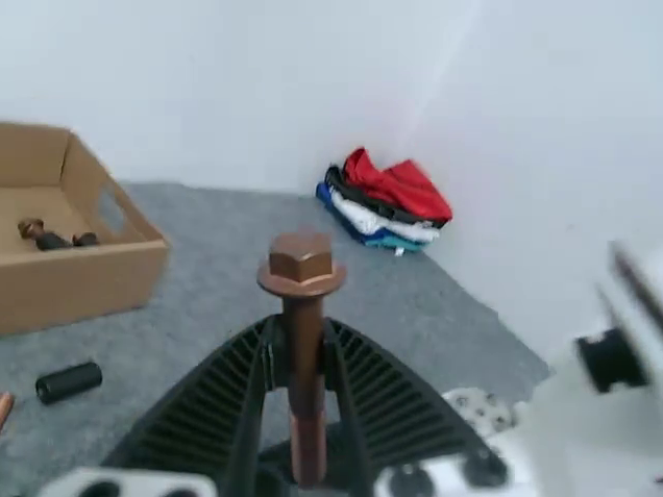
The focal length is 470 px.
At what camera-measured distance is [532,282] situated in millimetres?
682

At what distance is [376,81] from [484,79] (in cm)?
16.3

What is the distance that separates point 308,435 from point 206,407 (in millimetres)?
57

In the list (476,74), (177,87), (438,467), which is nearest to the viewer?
(438,467)

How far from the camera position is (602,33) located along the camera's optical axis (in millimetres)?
613

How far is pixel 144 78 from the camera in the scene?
0.509m

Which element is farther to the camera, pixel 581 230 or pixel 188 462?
pixel 581 230

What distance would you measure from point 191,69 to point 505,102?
0.444 m

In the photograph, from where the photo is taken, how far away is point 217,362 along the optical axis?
4.24 inches

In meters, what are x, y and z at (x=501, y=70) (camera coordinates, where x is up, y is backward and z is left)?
(0.261, -0.699, -0.249)

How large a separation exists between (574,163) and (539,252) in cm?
12.9

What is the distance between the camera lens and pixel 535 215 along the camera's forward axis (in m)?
0.675

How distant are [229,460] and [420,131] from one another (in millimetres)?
762

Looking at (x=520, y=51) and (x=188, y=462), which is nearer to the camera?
(x=188, y=462)

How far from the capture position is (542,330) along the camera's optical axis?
675 mm

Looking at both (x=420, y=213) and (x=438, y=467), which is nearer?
(x=438, y=467)

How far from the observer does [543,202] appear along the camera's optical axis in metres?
0.667

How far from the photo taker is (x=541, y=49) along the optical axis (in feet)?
2.176

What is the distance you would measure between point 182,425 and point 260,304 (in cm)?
30.5

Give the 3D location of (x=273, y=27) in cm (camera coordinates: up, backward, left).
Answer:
(25.8, -55.1, 6.8)

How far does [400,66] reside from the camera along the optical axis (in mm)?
710

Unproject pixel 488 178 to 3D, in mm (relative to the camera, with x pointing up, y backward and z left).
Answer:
(105, -717, -235)

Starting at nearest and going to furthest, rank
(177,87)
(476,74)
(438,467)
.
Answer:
(438,467), (177,87), (476,74)
